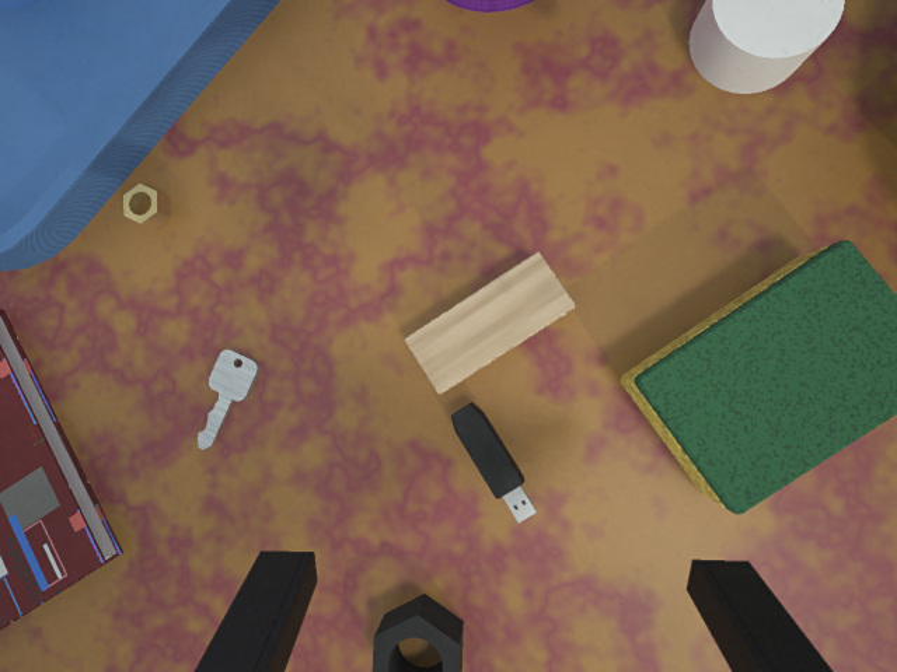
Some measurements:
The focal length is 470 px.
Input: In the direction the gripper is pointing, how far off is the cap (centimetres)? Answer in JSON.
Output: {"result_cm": 10.7}
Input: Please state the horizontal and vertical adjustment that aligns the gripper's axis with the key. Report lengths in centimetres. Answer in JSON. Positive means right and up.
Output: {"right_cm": -10.9, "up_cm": 0.2}
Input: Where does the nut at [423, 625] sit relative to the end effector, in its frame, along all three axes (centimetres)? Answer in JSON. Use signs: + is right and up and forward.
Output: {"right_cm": -2.2, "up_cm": -6.7, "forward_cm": 4.3}
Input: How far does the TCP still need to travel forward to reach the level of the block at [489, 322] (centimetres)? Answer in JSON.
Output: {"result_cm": 8.4}
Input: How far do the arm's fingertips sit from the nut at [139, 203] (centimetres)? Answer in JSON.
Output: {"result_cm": 21.7}
